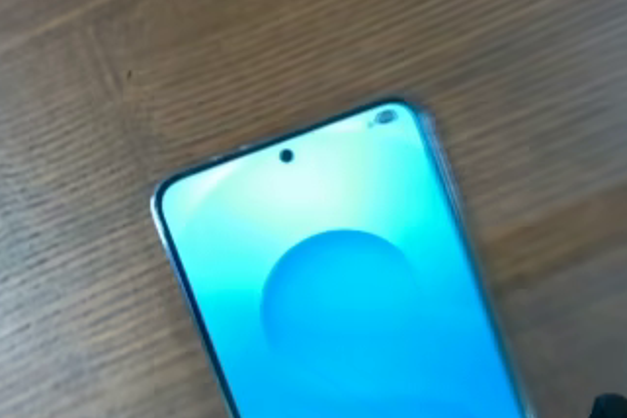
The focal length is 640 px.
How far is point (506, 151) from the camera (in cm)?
16.4
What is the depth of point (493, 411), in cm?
15.9
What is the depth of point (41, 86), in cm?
15.7
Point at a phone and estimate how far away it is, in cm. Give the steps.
Position in the image: (311, 223)
Edges: (231, 412), (491, 320)
Size in pixels = √((491 − 231)² + (412 − 320)²) = 276 px
Real size ≈ 6.9 cm
Depth = focal length × real size / size in pixels = 640 × 6.9 / 276 = 16.0 cm
